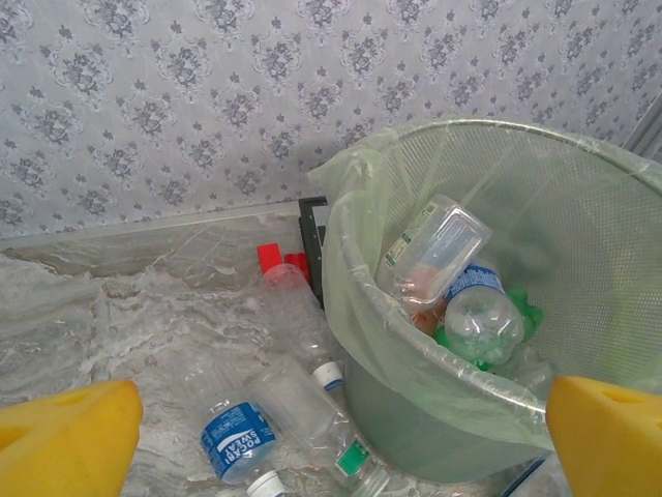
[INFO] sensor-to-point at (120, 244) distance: 23.8 in.
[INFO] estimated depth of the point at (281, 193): 27.2 in.
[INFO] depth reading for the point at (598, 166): 13.3 in.
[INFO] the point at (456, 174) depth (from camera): 15.4 in.
